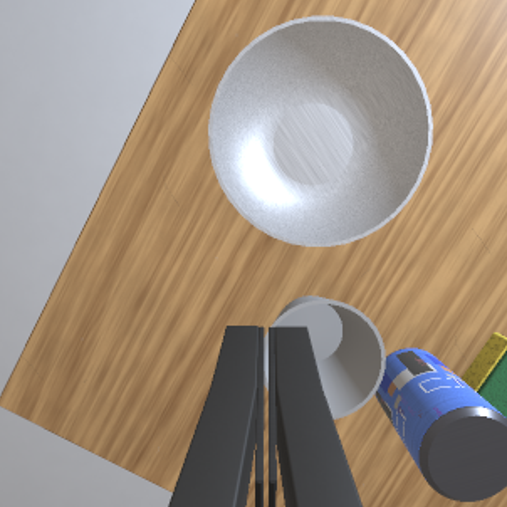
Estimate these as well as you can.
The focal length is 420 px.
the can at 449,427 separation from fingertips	20cm
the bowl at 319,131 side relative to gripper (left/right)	Right
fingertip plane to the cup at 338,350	18cm
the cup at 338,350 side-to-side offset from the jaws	Right by 7cm
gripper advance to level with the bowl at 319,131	27cm
